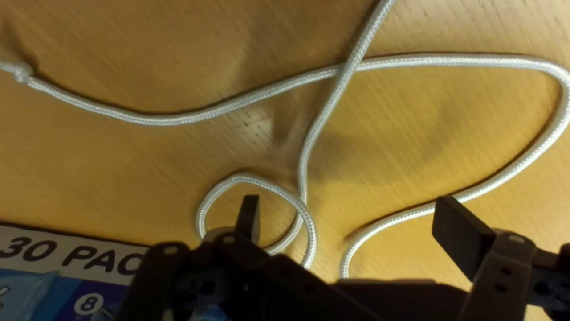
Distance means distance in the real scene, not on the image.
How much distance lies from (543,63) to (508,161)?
5.9cm

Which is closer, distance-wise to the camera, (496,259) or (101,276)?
(496,259)

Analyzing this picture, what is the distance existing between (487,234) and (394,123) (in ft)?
0.276

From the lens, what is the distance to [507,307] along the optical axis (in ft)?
0.250

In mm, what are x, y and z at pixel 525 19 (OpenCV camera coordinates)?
(117, -70, 160)

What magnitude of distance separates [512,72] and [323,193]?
0.411 feet

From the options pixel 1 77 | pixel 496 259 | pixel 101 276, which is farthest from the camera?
pixel 101 276

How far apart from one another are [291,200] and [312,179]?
0.066ft

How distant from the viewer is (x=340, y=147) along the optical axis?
7.89 inches

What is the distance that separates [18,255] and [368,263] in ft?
0.801

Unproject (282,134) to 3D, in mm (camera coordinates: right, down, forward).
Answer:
(-2, -17, 199)

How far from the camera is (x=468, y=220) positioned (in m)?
0.131

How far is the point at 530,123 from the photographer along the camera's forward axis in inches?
7.28

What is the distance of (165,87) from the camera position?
0.189 m

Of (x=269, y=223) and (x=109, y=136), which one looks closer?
(x=109, y=136)

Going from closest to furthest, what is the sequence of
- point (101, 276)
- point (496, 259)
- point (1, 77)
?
1. point (496, 259)
2. point (1, 77)
3. point (101, 276)

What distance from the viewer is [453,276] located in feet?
0.807

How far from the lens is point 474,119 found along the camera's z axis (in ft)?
0.611

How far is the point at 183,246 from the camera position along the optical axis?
0.110 meters

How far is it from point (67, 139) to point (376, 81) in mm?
195

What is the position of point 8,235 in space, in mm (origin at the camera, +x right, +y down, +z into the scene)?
(-200, 52, 235)

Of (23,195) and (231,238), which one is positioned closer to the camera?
(231,238)

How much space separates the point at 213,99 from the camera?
191 mm
